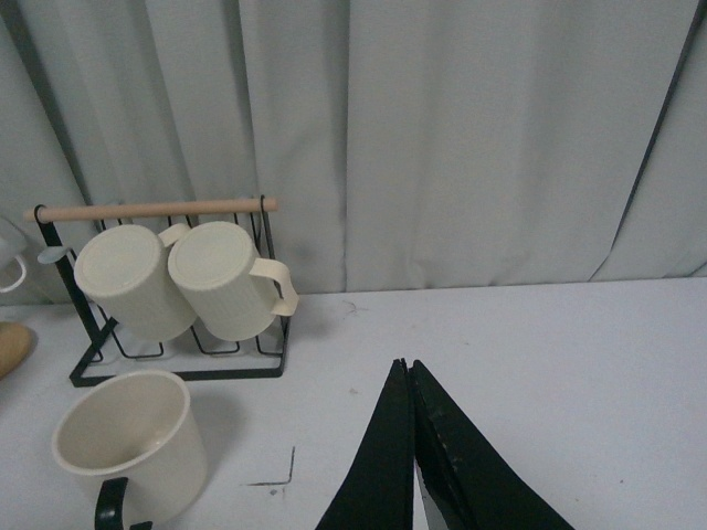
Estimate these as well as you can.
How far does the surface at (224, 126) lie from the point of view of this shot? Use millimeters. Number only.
434

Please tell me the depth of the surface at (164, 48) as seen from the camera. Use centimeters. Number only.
38.7

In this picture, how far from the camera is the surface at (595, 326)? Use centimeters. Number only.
52.5

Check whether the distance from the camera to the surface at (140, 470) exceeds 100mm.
Yes.

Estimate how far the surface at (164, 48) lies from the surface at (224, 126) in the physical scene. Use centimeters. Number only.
8.3

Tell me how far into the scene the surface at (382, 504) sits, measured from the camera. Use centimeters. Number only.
6.0

